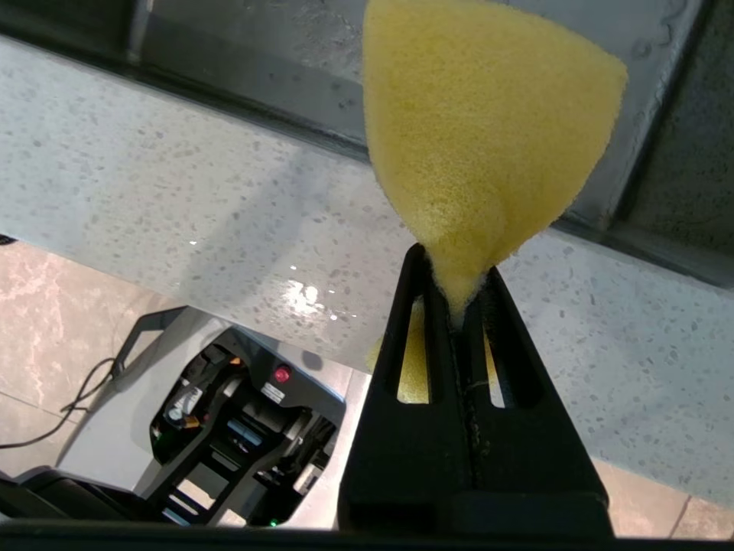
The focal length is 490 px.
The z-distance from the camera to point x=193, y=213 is 26.7 cm.
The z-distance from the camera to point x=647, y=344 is 23.3 cm.
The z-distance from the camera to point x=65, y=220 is 28.2 cm.
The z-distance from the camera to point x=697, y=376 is 23.0 cm.
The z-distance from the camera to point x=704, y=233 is 28.5 cm.
